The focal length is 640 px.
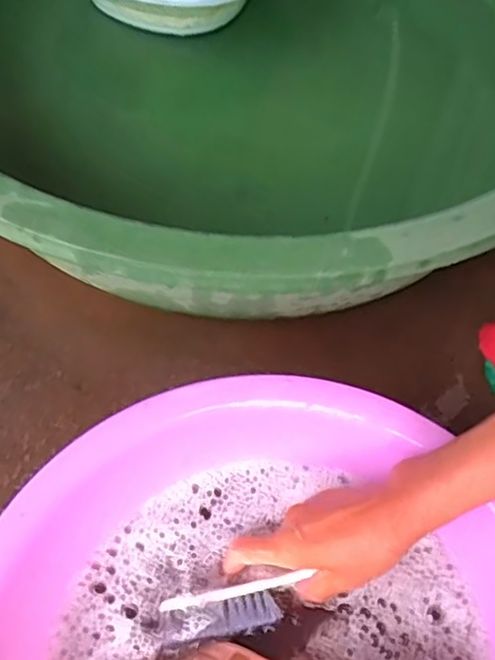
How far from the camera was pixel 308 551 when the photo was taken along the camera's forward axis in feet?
1.387

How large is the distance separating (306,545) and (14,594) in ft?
0.640

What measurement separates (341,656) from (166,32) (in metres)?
0.672

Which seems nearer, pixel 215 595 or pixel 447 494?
pixel 447 494

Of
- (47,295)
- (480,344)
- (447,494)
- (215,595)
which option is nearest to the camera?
(447,494)

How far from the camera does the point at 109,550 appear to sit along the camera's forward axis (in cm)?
46.8

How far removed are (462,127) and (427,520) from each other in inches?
23.35

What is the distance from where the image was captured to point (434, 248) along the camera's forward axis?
1.491 feet

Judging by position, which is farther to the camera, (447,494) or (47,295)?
(47,295)

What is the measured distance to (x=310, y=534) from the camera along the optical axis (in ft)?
1.395

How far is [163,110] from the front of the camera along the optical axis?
2.523 ft

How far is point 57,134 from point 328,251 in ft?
1.663

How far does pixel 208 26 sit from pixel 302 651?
0.648 metres

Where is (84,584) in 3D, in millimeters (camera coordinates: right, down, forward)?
(-116, 184, 454)

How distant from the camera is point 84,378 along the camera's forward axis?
60.2 centimetres

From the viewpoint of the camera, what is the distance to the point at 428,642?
1.415ft

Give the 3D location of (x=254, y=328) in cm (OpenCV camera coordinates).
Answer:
(0.8, 0.1, 61.5)

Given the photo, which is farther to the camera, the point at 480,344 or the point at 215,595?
the point at 480,344

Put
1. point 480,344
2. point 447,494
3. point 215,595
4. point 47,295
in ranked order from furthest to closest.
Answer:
point 47,295
point 480,344
point 215,595
point 447,494

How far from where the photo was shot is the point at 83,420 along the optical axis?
1.870ft

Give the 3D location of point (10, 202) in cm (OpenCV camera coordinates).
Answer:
(-16.4, -8.7, 45.6)

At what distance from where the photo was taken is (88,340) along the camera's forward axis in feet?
2.079

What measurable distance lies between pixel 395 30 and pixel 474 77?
169 millimetres
